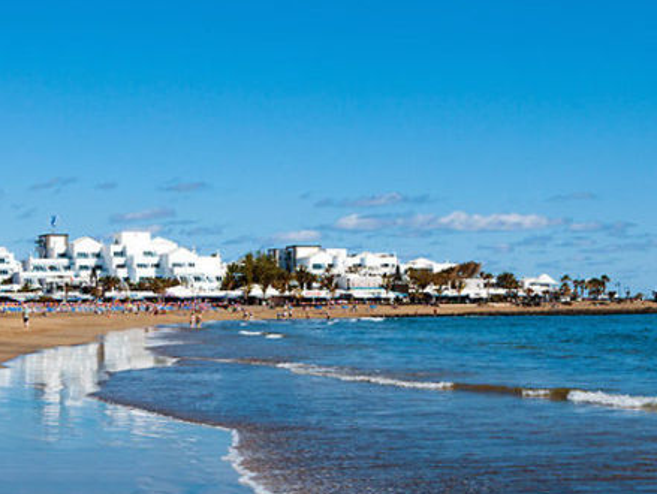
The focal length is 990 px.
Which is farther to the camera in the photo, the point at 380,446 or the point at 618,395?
the point at 618,395

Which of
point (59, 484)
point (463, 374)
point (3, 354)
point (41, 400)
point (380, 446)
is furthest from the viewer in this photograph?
point (3, 354)

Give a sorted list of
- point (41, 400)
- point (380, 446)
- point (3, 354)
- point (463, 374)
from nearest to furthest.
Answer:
point (380, 446)
point (41, 400)
point (463, 374)
point (3, 354)

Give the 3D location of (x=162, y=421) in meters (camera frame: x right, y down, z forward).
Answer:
(-2.72, 2.86, 16.00)

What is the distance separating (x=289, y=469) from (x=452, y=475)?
6.21ft

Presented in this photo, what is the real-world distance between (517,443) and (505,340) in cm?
4877

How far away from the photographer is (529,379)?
86.8 ft

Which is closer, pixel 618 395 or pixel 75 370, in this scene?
pixel 618 395

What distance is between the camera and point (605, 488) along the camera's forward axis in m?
9.82

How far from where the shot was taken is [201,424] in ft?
51.7

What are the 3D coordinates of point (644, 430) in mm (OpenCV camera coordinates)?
(4859, 2827, 15069)

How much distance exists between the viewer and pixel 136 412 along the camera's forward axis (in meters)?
17.4

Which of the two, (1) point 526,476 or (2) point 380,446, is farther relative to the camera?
(2) point 380,446

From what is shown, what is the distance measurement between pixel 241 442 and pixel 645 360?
2878 cm

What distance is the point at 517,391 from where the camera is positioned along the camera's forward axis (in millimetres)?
22285

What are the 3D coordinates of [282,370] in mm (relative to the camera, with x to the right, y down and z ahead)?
(-1411, 3768, 29810)

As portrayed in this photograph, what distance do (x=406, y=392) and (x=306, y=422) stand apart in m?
6.32

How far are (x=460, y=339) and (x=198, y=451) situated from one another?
5183 centimetres

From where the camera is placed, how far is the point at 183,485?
988cm

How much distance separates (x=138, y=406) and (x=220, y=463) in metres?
7.42

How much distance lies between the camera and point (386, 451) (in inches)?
497

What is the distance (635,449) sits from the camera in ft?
41.8

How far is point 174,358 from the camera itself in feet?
119
